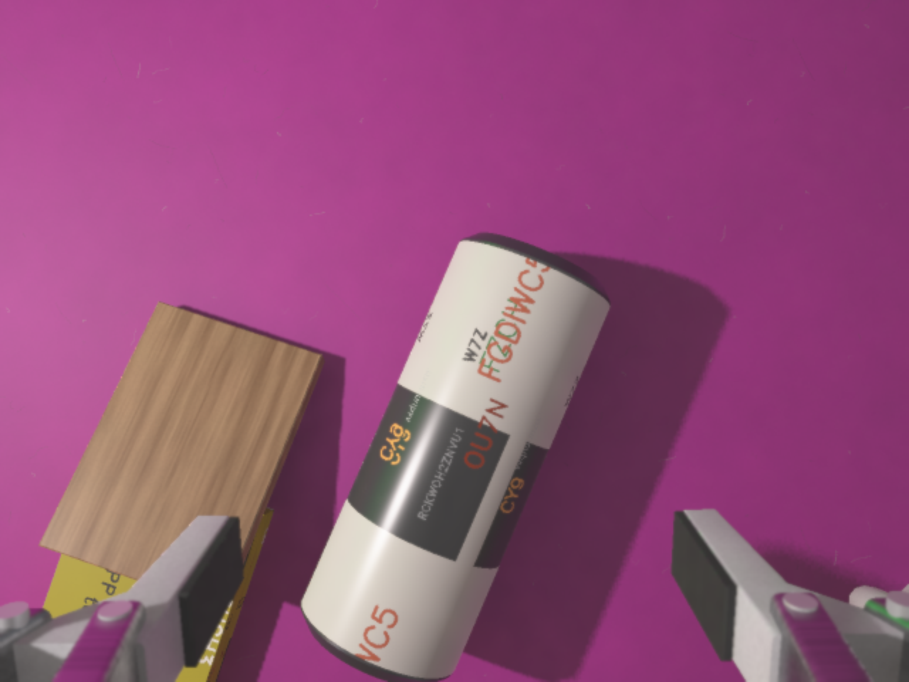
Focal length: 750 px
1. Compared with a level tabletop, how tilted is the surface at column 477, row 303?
About 26°
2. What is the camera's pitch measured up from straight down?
About 5°
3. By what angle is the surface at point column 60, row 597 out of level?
About 0°
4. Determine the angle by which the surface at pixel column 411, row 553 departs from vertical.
About 89°
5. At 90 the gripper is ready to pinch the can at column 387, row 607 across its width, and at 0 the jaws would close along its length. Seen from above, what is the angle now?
About 66°
